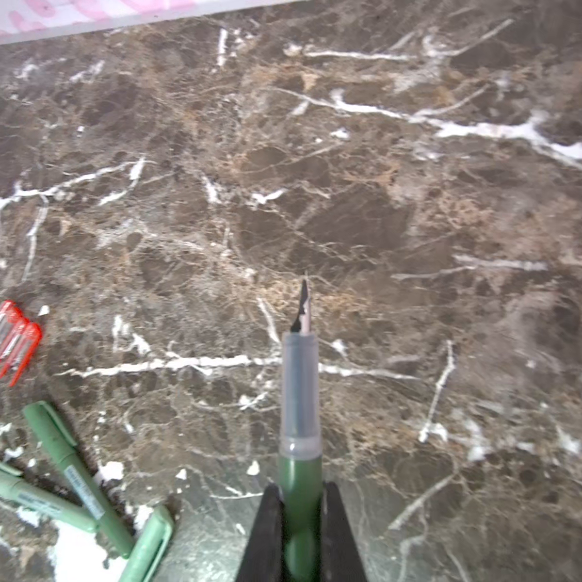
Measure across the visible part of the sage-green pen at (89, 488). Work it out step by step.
Physical size ≈ 13.1 cm
Edge pixels: (32, 403), (131, 549)
Size in pixels = √((131 − 32)² + (549 − 403)²) = 176 px
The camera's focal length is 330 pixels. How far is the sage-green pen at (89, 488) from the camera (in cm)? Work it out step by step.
Depth = focal length × physical size / size in pixels = 330 × 13.1 / 176 = 24.6 cm
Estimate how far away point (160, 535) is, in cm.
20.5
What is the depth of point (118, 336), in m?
0.26
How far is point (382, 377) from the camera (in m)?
0.20
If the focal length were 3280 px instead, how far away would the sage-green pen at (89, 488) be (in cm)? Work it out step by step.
Depth = focal length × physical size / size in pixels = 3280 × 13.1 / 176 = 244.1 cm
